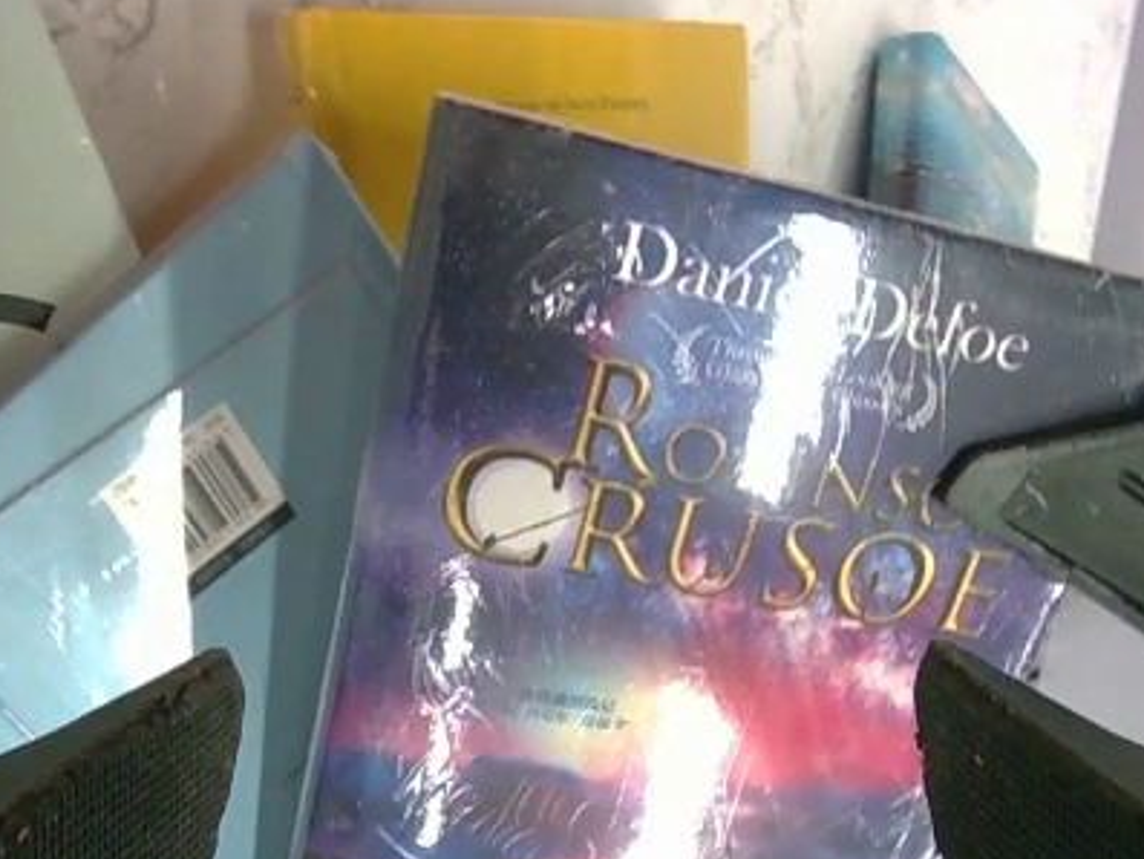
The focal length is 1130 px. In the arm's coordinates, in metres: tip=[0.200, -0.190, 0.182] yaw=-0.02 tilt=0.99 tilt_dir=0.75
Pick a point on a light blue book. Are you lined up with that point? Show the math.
Light blue book: at (145, 511)
Going straight down, the gripper lands at: (113, 514)
Gap right in the image ≈ 0.007 m
Gap up in the image ≈ 0.000 m
Image right, in the arm's axes = (cos(yaw), sin(yaw)) = (cos(-0.02), sin(-0.02)) = (1.000, -0.020)
Image up, in the arm's axes = (-sin(yaw), cos(yaw)) = (0.020, 1.000)
Move = gap right × image right + gap up × image up = 0.007 × (1.000, -0.020) + 0.000 × (0.020, 1.000) = (0.007, 0.000) m
New position = tip + move = (0.200, -0.190) + (0.007, 0.000) = (0.207, -0.190) m
Length of the move = √(0.007² + 0.000²) = 0.007 m
Lined up (within 0.02 m)? 0.007 < 0.02, so yes
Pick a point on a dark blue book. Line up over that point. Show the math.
Dark blue book: at (618, 834)
Going straight down, the gripper lands at: (113, 514)
Gap right in the image ≈ 0.074 m
Gap up in the image ≈ -0.077 m
Image right, in the arm's axes = (cos(yaw), sin(yaw)) = (cos(-0.02), sin(-0.02)) = (1.000, -0.020)
Image up, in the arm's axes = (-sin(yaw), cos(yaw)) = (0.020, 1.000)
Move = gap right × image right + gap up × image up = 0.074 × (1.000, -0.020) + (-0.077) × (0.020, 1.000) = (0.072, -0.078) m
New position = tip + move = (0.200, -0.190) + (0.072, -0.078) = (0.272, -0.268) m
Length of the move = √(0.072² + (-0.078)²) = 0.106 m
Lined up already (within 0.02 m)? 0.106 ≥ 0.02, so no
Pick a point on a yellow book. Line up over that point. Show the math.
Yellow book: at (664, 85)
Going straight down, the gripper lands at: (113, 514)
Gap right in the image ≈ 0.170 m
Gap up in the image ≈ 0.096 m
Image right, in the arm's axes = (cos(yaw), sin(yaw)) = (cos(-0.02), sin(-0.02)) = (1.000, -0.020)
Image up, in the arm's axes = (-sin(yaw), cos(yaw)) = (0.020, 1.000)
Move = gap right × image right + gap up × image up = 0.170 × (1.000, -0.020) + 0.096 × (0.020, 1.000) = (0.172, 0.093) m
New position = tip + move = (0.200, -0.190) + (0.172, 0.093) = (0.372, -0.097) m
Length of the move = √(0.172² + 0.093²) = 0.196 m
Lined up already (within 0.02 m)? 0.196 ≥ 0.02, so no
